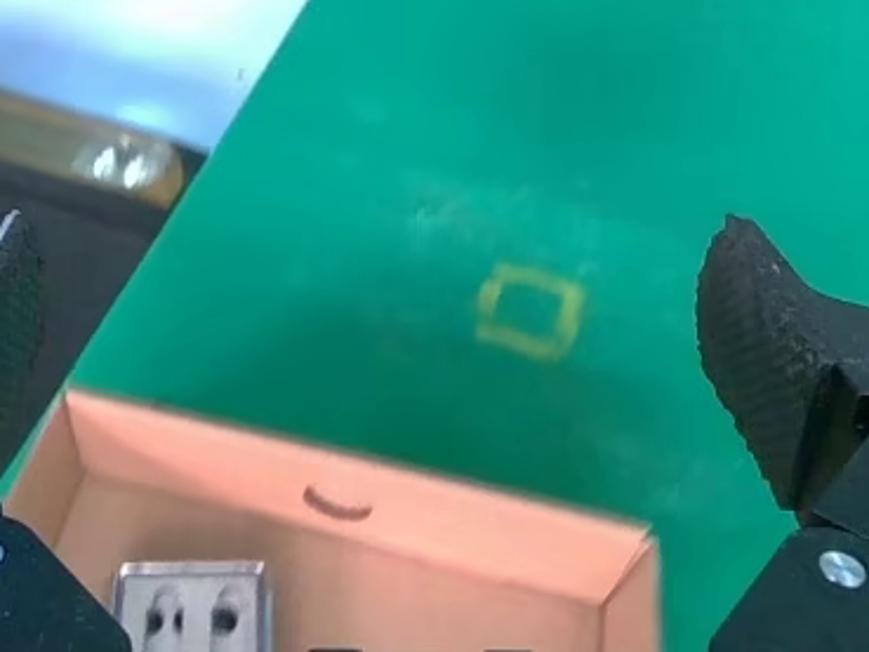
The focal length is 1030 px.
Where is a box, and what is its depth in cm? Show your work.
Position in the image: (427, 568)
Edges: (14, 485), (659, 644)
Apparent span = sqrt((659 - 14)^2 + (644 - 485)^2) = 664 px
Actual span ≈ 19.9 cm
Depth = focal length * actual span / apparent span = 1030 * 19.9 / 664 = 30.9 cm
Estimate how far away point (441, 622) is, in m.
0.329
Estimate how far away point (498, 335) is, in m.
0.402
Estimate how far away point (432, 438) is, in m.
0.369
